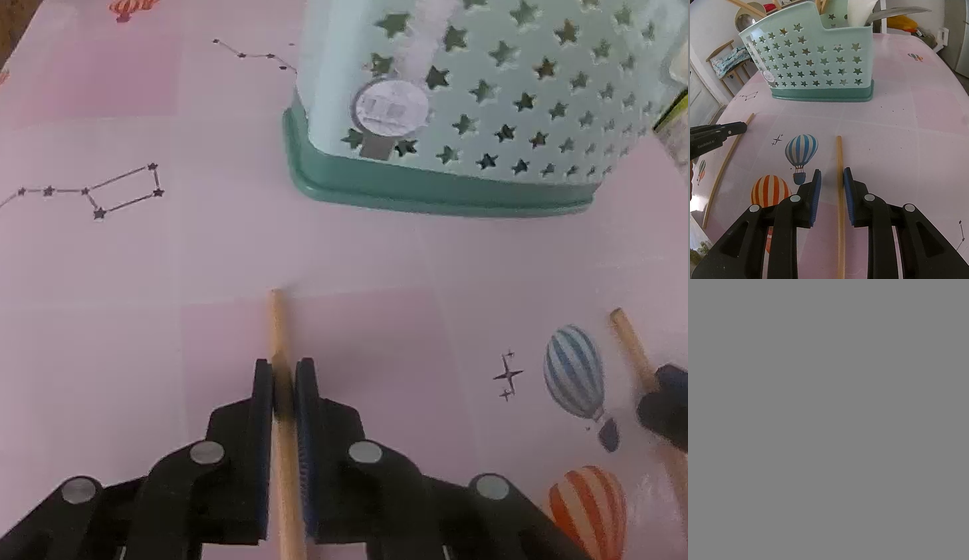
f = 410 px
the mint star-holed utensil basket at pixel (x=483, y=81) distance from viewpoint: 0.119 m
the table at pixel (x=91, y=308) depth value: 0.122 m
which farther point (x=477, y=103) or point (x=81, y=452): Point (x=477, y=103)
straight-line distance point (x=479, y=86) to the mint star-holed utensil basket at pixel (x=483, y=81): 0.003 m
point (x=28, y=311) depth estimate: 0.115 m
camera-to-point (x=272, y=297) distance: 0.139 m
